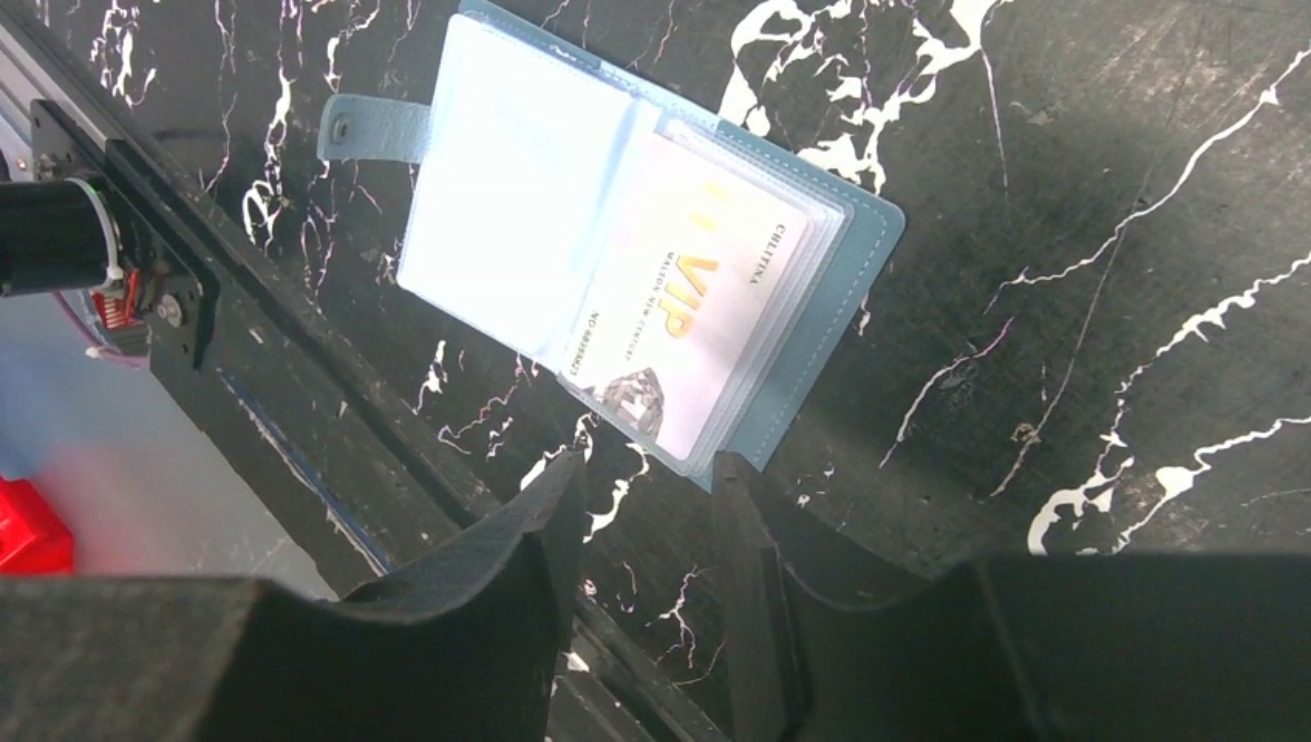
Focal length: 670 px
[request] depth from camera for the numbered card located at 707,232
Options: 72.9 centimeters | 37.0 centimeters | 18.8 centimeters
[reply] 18.8 centimeters
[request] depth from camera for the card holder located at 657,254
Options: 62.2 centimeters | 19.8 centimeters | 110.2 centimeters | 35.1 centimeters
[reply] 19.8 centimeters
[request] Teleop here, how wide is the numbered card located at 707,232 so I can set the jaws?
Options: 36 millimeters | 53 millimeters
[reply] 53 millimeters
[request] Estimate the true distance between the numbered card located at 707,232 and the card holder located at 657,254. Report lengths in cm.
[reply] 1.8 centimeters.
